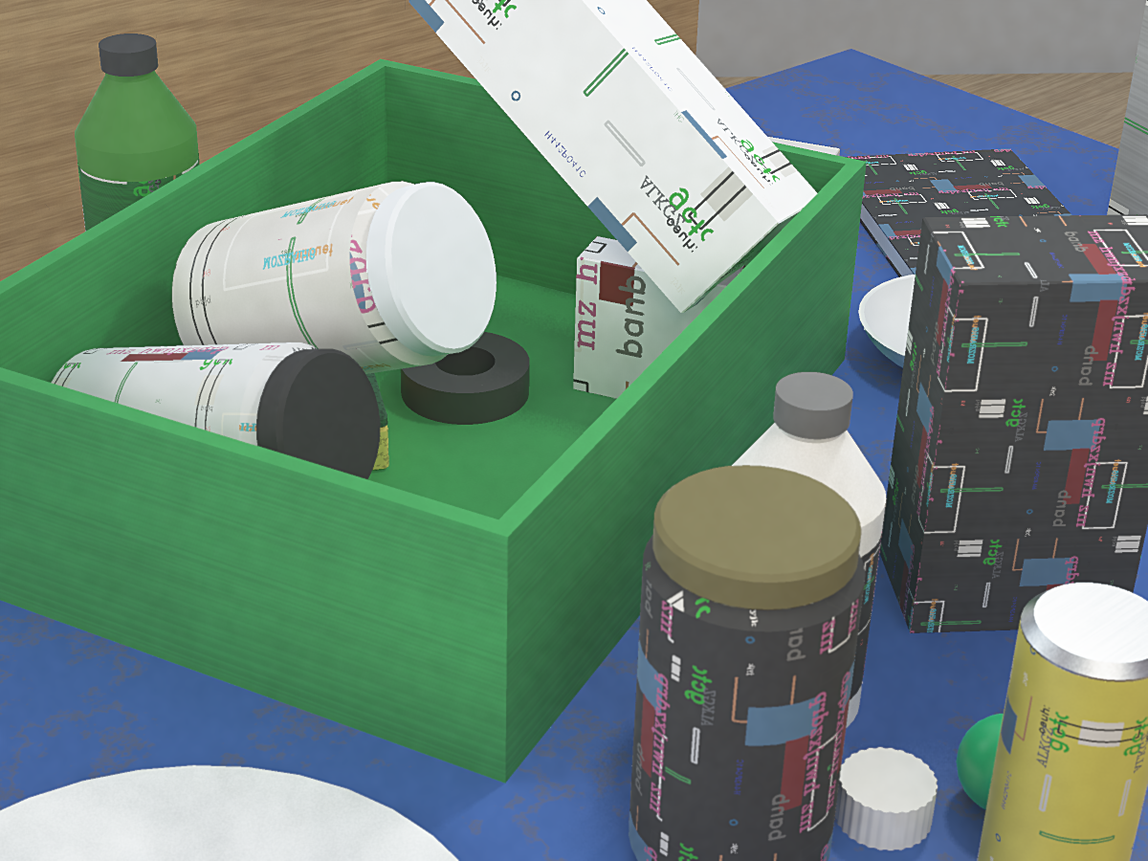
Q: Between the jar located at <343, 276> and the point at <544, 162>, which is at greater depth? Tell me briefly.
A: That would be the point at <544, 162>.
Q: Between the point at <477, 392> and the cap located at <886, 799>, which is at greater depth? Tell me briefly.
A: That would be the point at <477, 392>.
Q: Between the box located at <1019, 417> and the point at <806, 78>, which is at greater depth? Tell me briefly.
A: That would be the point at <806, 78>.
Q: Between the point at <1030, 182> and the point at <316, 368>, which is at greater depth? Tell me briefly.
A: That would be the point at <1030, 182>.
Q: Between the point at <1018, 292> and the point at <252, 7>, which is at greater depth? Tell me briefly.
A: That would be the point at <252, 7>.
